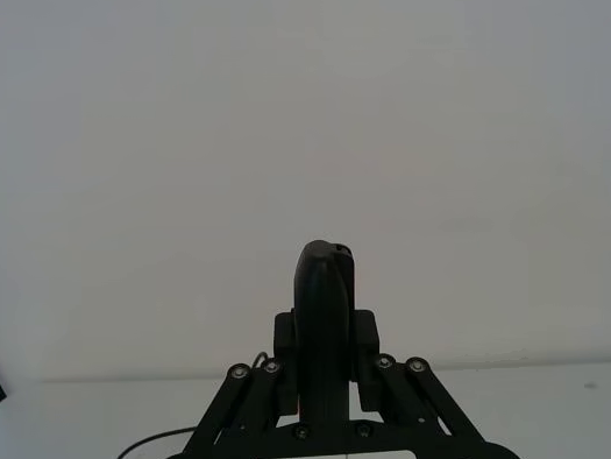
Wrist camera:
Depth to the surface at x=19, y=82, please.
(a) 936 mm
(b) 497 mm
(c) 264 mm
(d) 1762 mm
(b)
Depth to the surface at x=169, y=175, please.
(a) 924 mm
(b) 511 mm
(b)
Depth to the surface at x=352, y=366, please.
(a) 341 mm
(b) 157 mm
(b)
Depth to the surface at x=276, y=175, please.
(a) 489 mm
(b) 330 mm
(a)
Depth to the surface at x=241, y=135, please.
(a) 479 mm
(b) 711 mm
(a)
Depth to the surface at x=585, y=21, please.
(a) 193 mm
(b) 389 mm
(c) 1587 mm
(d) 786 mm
(b)
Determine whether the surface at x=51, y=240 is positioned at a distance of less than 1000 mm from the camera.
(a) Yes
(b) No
(a)
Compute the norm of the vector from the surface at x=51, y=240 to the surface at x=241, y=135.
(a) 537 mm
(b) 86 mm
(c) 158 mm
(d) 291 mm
(d)
